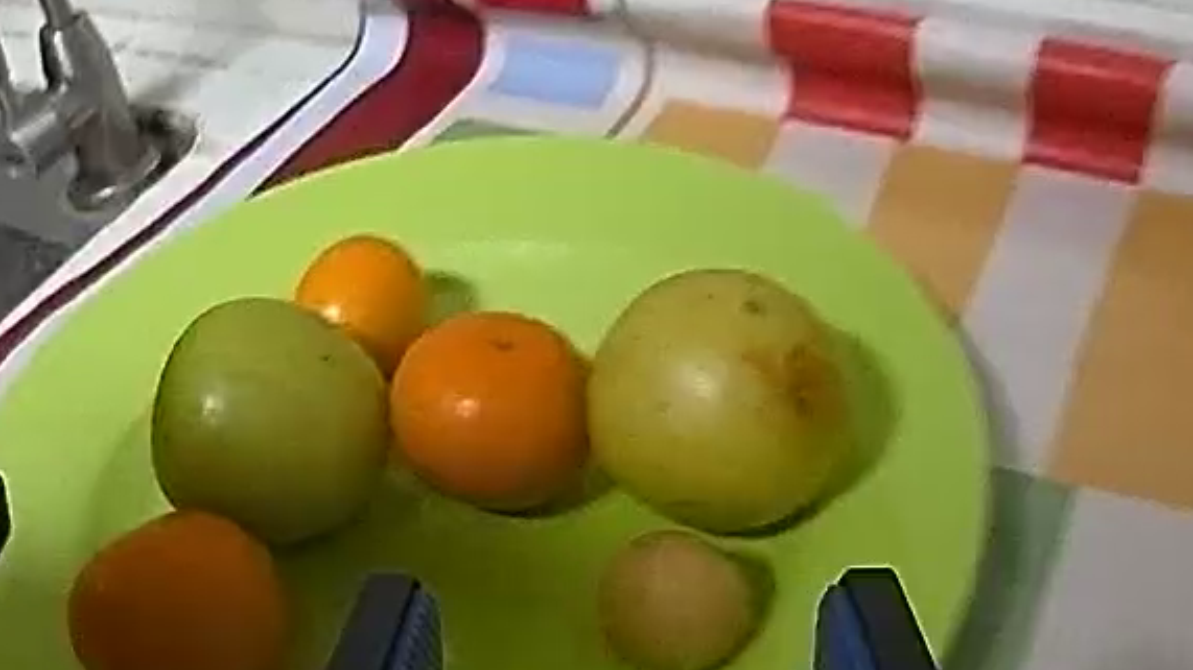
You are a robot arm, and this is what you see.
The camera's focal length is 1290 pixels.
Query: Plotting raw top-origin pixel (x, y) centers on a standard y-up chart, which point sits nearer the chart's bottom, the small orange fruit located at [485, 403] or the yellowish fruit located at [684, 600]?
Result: The small orange fruit
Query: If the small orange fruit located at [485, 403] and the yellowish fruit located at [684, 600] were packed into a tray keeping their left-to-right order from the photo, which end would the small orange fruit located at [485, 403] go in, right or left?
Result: Left
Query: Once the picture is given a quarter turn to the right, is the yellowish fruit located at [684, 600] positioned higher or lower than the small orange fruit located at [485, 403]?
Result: Lower
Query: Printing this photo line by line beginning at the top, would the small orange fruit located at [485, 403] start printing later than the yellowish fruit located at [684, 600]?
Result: No
